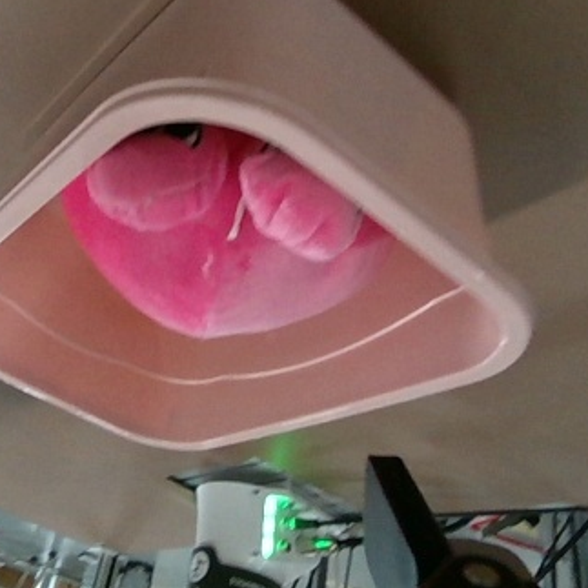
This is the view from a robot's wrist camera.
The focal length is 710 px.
- jaw tips to the toy forward along the gripper's axis: 19.5 centimetres
- claw alignment to the toy: right: 0.9 centimetres, up: 3.2 centimetres
